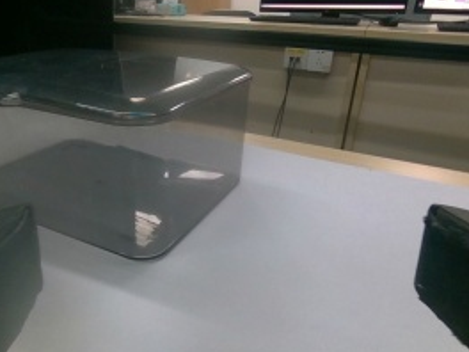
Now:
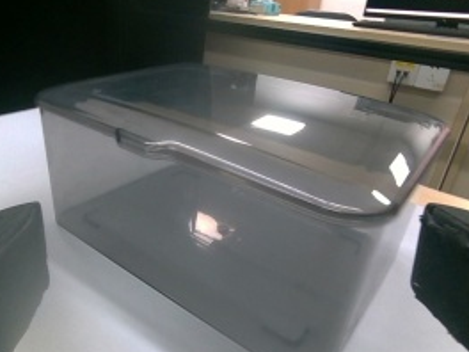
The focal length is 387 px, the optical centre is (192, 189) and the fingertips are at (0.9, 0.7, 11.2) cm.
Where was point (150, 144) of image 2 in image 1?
[5, 99]
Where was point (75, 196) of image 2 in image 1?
out of view
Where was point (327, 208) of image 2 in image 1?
[114, 117]
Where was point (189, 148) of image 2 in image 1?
[32, 95]
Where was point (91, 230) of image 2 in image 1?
out of view
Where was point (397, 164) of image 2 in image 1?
[181, 84]
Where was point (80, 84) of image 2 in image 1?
out of view
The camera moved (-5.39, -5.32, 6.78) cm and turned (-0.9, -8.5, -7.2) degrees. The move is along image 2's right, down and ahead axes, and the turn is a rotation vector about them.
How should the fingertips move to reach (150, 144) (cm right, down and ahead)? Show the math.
Match in image 1: (5, 99)
Lens distortion: small
With the camera's turn undone = (5, 99) rotated by (0.9, 8.5, 7.2) degrees = (83, 80)
Disparity in x = 83 − 150 = -67 px
Pixels from centre = 83 − 192 = -109 px
Depth = (focal length × move right − pixels from centre × move ahead) ÷ disparity = (387 × (-5.39) − (-109) × 6.78) ÷ (-67) = (-2085.93 − (-739.02)) ÷ (-67) = -1346.91 ÷ (-67) = 20.1 cm
Right of the camera = (x − centre x) × depth ÷ focal length = (150 − 192) × 20.1 ÷ 387 = -2.2 cm
Down from the camera = (y − centre y) × depth ÷ focal length = (144 − 189) × 20.1 ÷ 387 = -2.3 cm
From the fingertips = (right, down, depth) − fingertips = (-2.2, -2.3, 20.1) − (0.9, 0.7, 11.2) = (-3.1, -3.0, 8.9) cm
Between the fingers? no
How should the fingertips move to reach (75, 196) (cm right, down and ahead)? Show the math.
Match in image 1: out of view, so can't triangulate
Estimated depth ≈ 26.9 cm
Right of the camera = (x − centre x) × depth ÷ focal length = (75 − 192) × 26.9 ÷ 387 = -8.1 cm
Down from the camera = (y − centre y) × depth ÷ focal length = (196 − 189) × 26.9 ÷ 387 = 0.5 cm
From the fingertips = (right, down, depth) − fingertips = (-8.1, 0.5, 26.9) − (0.9, 0.7, 11.2) = (-9.0, -0.2, 15.7) cm
Between the fingers? no
